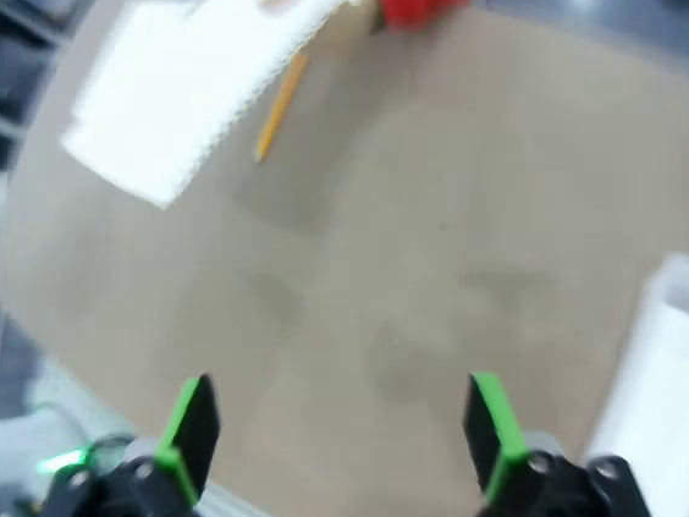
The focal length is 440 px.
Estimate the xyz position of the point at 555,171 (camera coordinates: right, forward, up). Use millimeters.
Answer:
(193, 372, 80)

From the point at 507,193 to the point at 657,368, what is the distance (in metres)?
0.213

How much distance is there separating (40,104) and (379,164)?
2.165 feet

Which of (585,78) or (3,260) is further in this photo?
(3,260)

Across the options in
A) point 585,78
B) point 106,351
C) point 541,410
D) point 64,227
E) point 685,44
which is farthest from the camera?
point 685,44

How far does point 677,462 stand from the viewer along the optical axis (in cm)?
29.3

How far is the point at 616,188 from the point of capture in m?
0.351

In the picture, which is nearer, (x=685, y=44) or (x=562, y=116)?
(x=562, y=116)

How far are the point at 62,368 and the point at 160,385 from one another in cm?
20.2

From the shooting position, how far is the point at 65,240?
563 mm

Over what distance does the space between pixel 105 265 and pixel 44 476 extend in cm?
44.3

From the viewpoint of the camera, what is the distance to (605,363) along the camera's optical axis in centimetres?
33.5

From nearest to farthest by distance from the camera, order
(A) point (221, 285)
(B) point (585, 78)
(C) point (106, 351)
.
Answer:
(B) point (585, 78) → (A) point (221, 285) → (C) point (106, 351)

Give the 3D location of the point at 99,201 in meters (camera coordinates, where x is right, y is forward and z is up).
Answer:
(-0.338, 0.547, 0.079)

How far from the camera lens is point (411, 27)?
43.8cm

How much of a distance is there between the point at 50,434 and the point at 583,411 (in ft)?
2.772

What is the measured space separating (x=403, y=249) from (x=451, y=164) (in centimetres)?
9.3

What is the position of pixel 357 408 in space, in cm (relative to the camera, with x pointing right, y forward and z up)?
(1.2, 40.1, -14.1)

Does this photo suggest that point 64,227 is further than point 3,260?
No

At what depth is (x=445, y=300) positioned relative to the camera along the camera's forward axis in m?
0.389

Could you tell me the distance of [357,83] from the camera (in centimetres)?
44.6

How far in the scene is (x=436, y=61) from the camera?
423mm

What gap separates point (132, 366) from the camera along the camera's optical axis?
1.618 feet
